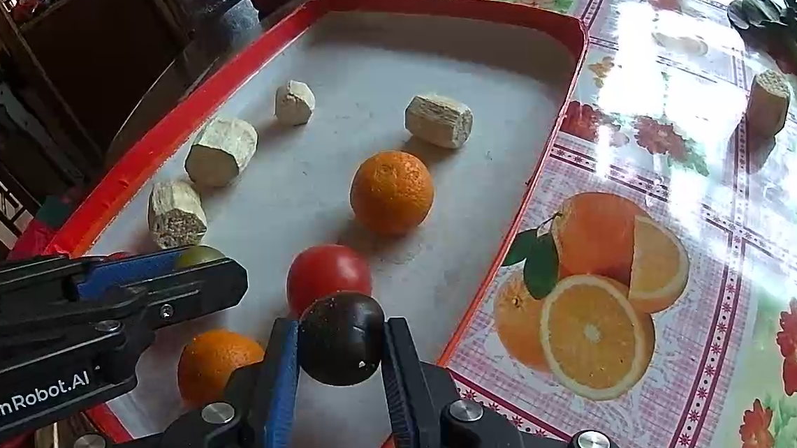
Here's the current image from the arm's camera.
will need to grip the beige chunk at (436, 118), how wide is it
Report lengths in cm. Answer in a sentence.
It measures about 3.2cm.
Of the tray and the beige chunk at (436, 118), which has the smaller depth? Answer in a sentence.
I'd say the beige chunk.
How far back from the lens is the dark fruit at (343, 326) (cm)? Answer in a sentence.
It's about 11.2cm away.
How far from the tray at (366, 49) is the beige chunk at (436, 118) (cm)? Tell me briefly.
11.9cm
